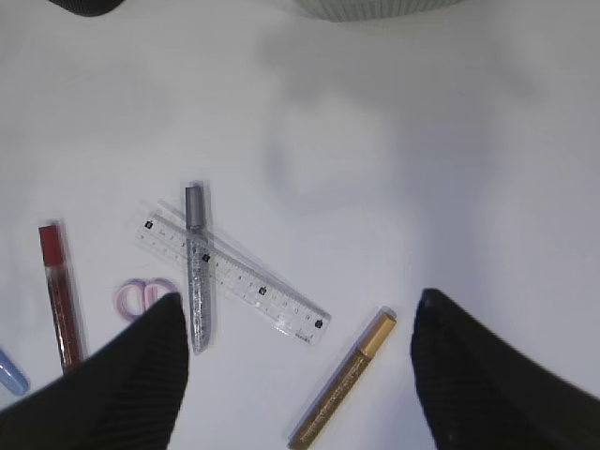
I'm checking: pixel (4, 96) further than 20 cm from the camera?
Yes.
How far off is pixel (337, 355) from whoever took this picture, in centimetres?
35.3
Find the depth of pixel (377, 33). (Unit: centimetres)
32.8
Let me check the distance from pixel (277, 299) to pixel (337, 355). (Unit: centimetres)
6.3
